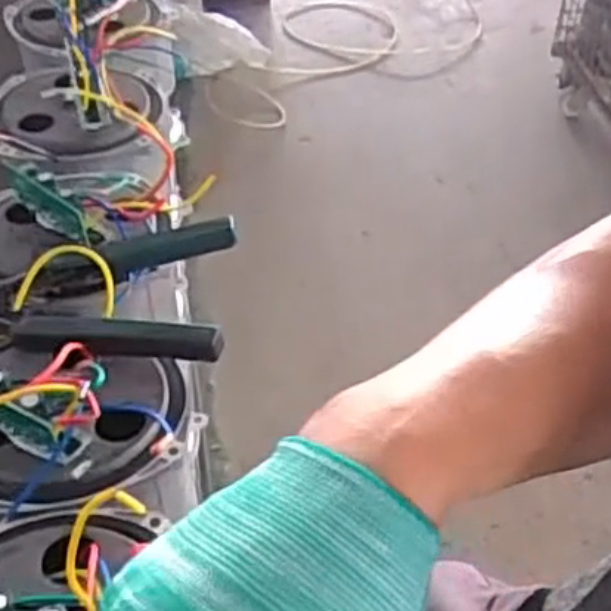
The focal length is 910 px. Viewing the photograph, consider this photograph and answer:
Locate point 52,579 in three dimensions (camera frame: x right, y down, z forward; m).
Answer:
(-0.119, 0.130, 0.437)

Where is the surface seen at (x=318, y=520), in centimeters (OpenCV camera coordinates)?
(0.4, 6.3, 26.5)

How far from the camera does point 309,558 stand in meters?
0.258

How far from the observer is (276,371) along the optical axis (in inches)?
82.06

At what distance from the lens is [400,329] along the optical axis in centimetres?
227.4

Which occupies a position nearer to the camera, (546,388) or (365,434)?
(365,434)

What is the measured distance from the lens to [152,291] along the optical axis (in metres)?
0.605

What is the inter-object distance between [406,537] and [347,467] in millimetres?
28

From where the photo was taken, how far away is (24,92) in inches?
29.96

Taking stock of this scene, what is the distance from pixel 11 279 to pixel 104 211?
7.6 cm

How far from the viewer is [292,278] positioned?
2.150 metres

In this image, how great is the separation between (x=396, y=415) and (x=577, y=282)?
0.113 m

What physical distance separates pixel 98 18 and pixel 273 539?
0.697m

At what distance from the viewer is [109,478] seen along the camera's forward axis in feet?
1.563

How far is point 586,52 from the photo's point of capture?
2.604 m

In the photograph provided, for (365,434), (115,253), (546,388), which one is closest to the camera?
(365,434)

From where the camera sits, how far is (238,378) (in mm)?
2038

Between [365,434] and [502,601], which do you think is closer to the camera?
[365,434]

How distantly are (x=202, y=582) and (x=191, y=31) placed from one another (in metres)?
2.731

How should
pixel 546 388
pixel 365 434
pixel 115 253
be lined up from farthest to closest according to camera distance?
1. pixel 115 253
2. pixel 546 388
3. pixel 365 434

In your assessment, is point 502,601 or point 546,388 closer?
point 546,388

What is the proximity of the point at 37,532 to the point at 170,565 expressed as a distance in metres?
0.206

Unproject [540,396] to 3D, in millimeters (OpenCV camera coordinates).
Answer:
(86, 33, 327)
